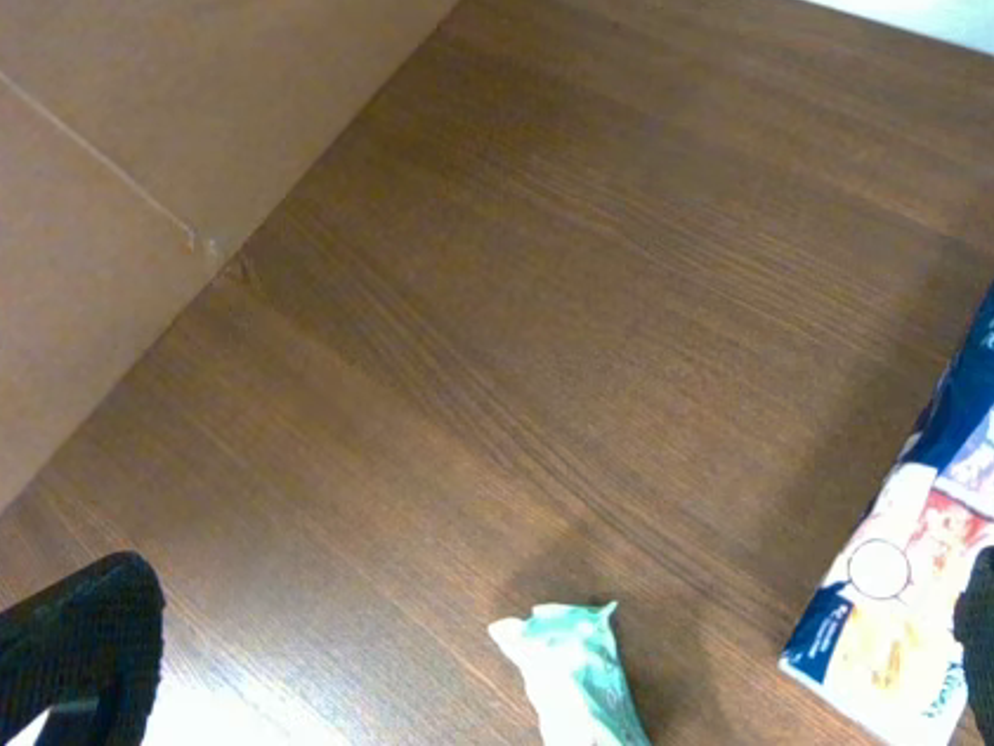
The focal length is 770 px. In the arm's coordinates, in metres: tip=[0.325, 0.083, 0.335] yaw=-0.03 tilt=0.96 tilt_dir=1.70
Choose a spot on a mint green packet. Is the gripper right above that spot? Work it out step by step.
Mint green packet: pixel (558, 648)
Where the gripper would land: (728, 693)
Gap right in the picture ≈ -0.079 m
Gap up in the picture ≈ 0.019 m
Picture right, in the arm's axes = (cos(yaw), sin(yaw)) = (cos(-0.03), sin(-0.03)) = (1.000, -0.030)
Picture up, in the arm's axes = (-sin(yaw), cos(yaw)) = (0.030, 1.000)
Move = gap right × picture right + gap up × picture up = -0.079 × (1.000, -0.030) + 0.019 × (0.030, 1.000) = (-0.078, 0.021) m
New position = tip + move = (0.325, 0.083) + (-0.078, 0.021) = (0.247, 0.104) m
Distance to move = √((-0.078)² + 0.021²) = 0.081 m
Lined up (within 0.02 m)? 0.081 ≥ 0.02, so no
